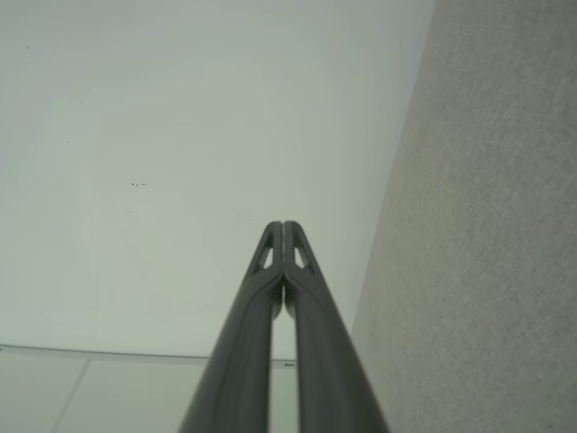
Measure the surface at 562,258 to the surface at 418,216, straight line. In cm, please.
15.8 cm
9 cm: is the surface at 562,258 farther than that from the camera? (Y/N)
Y
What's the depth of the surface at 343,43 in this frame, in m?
0.487 m
